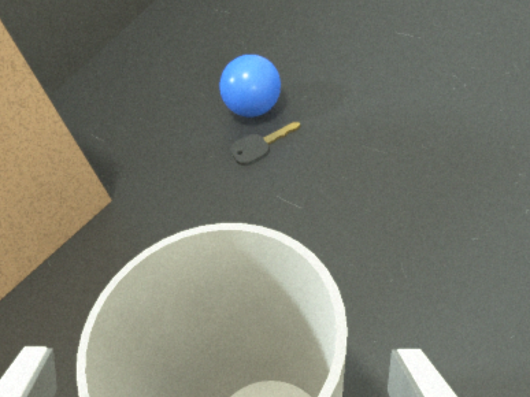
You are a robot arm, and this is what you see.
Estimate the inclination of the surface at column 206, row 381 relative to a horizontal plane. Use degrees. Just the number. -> 83
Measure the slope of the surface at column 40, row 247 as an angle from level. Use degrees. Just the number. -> 90
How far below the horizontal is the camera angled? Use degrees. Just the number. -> 47
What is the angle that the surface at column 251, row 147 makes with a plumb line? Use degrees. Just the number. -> 90
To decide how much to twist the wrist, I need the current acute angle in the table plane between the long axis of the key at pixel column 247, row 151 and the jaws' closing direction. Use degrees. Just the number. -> 23
